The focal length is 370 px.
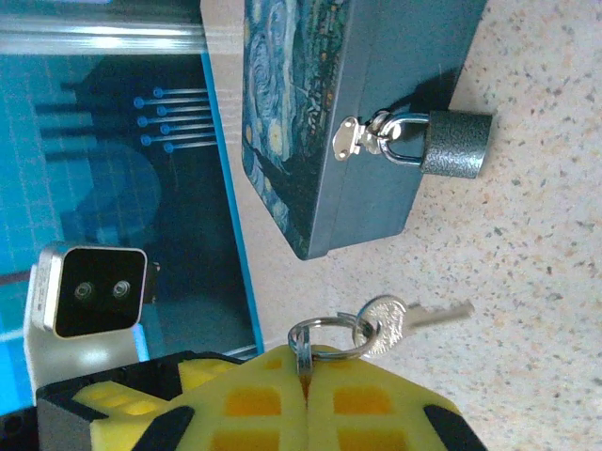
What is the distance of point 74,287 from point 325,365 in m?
0.137

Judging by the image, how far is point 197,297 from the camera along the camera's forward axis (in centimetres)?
73.1

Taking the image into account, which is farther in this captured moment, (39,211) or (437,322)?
(39,211)

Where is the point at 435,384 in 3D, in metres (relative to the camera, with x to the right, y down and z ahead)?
(0.090, 0.106, 0.249)

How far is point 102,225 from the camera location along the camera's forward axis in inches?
26.52

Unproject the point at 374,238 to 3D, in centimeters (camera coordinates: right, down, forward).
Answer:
(4.8, 0.6, 24.4)

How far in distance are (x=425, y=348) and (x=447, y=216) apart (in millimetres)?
97

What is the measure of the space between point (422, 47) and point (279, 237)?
1.122ft

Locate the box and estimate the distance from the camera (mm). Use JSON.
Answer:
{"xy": [386, 76], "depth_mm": 168}

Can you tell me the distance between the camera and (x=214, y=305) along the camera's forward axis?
0.743 meters

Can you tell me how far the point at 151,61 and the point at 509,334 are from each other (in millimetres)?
774

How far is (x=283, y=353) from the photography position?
0.277 ft

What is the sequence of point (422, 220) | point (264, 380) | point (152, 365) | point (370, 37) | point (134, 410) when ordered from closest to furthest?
point (264, 380) < point (134, 410) < point (370, 37) < point (152, 365) < point (422, 220)

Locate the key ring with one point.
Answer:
[324,336]

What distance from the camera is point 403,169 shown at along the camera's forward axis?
0.213 meters

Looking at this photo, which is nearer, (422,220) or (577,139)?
(577,139)

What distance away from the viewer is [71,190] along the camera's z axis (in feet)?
2.154

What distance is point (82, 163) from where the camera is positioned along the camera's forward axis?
66.6 centimetres

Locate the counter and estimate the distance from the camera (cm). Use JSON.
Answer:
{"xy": [527, 283], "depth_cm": 17.3}

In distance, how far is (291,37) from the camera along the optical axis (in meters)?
0.187
